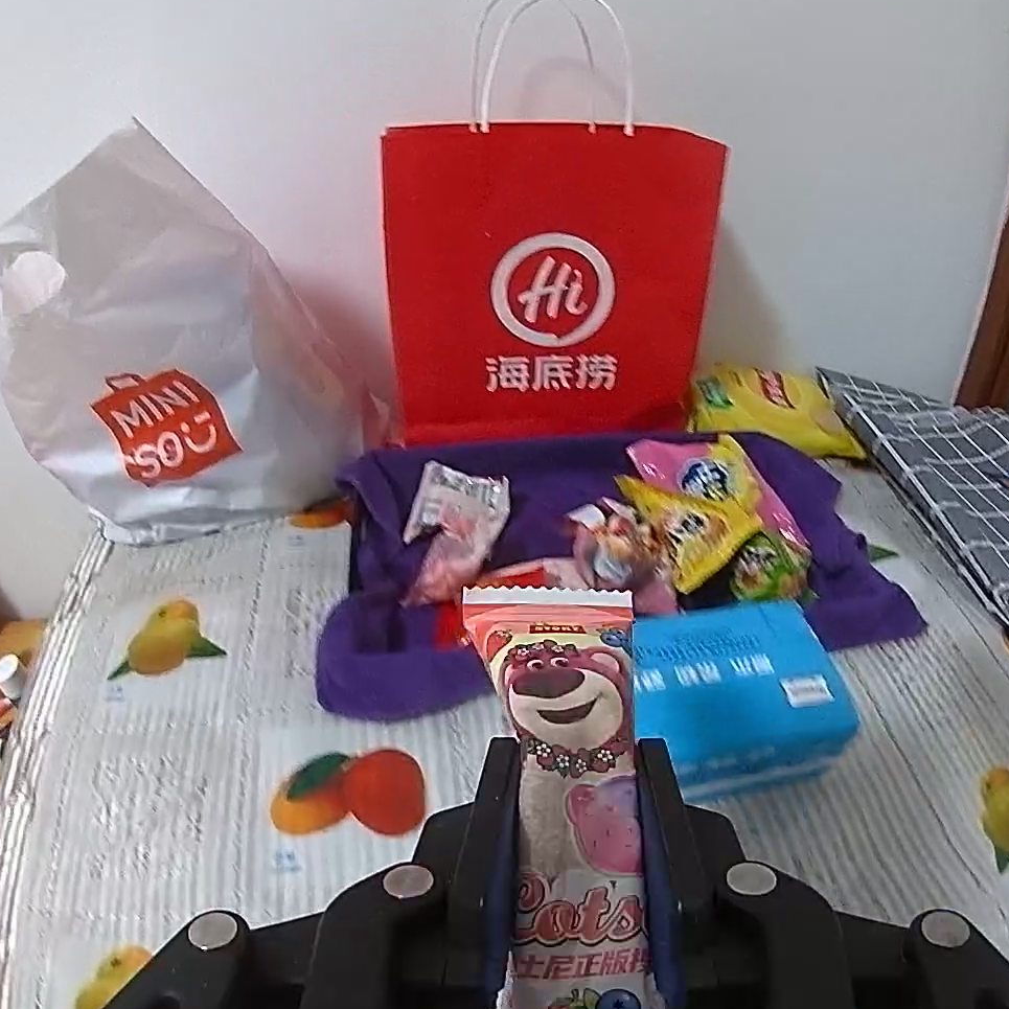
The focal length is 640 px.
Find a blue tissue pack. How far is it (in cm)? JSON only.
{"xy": [739, 687], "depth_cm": 29.2}
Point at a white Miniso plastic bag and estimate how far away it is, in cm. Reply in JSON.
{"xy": [169, 380], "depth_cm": 33.0}
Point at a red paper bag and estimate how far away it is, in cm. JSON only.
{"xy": [547, 252], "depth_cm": 38.5}
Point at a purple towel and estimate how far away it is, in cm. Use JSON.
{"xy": [379, 659], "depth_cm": 31.9}
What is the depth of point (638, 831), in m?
0.097
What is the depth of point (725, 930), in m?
0.073
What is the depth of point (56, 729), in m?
0.299
